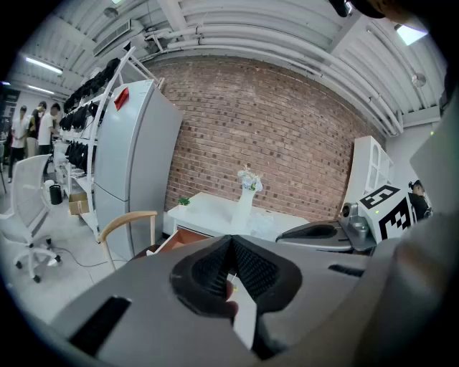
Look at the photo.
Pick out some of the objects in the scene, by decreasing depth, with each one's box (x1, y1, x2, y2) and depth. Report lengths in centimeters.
- small green potted plant: [178, 198, 191, 214], 59.7 cm
- white flower vase: [231, 188, 256, 232], 59.5 cm

